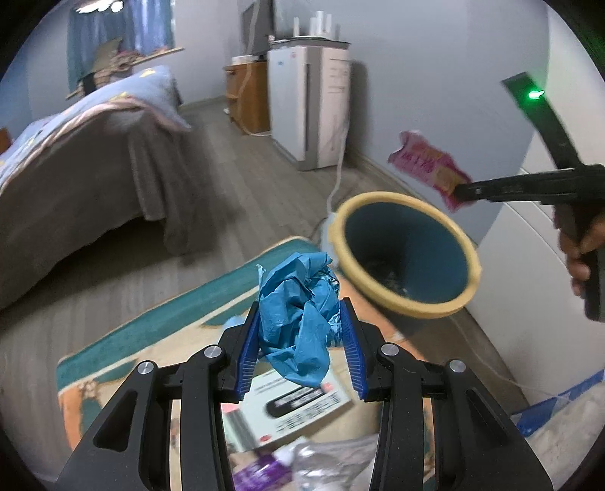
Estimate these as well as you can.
[INFO] nearest to cam (the spot at pixel (182, 189)|the spot at pixel (351, 192)): the spot at pixel (182, 189)
[INFO] distant one of the spot at pixel (250, 217), the spot at pixel (373, 167): the spot at pixel (373, 167)
[INFO] farther of the spot at pixel (218, 140) and the spot at pixel (494, 323): the spot at pixel (218, 140)
[INFO] dist the spot at pixel (182, 189) to the spot at pixel (469, 231): 94 centimetres
[INFO] range to the spot at pixel (469, 231): 61 centimetres
[INFO] estimated 3D distance, the spot at pixel (494, 323) to the spot at pixel (250, 217): 82 centimetres
